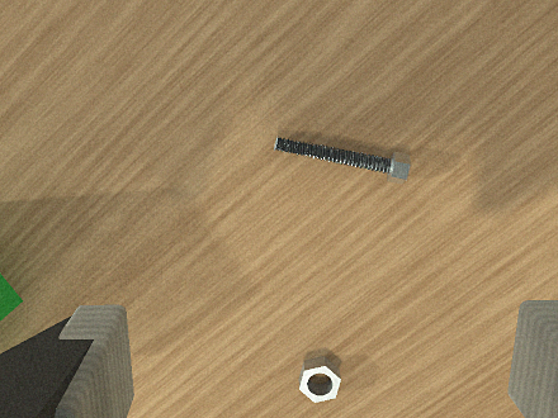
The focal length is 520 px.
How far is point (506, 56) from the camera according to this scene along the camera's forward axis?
0.387ft

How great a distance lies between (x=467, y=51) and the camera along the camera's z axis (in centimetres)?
11.8

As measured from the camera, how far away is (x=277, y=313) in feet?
0.446

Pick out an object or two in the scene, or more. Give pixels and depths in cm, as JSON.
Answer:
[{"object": "nut", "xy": [320, 389], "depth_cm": 13.9}, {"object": "bolt", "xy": [353, 158], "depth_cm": 12.0}]

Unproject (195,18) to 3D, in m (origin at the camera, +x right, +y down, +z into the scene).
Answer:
(-0.019, -0.044, 0.117)

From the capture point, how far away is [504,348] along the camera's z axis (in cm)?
13.7

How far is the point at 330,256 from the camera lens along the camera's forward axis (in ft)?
0.431

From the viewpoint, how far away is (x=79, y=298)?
0.136m

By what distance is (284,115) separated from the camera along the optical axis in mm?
122

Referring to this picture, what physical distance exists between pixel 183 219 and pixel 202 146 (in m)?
0.019

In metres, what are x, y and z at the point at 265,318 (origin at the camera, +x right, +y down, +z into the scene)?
(-0.004, 0.029, 0.137)

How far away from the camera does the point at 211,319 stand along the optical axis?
0.450ft
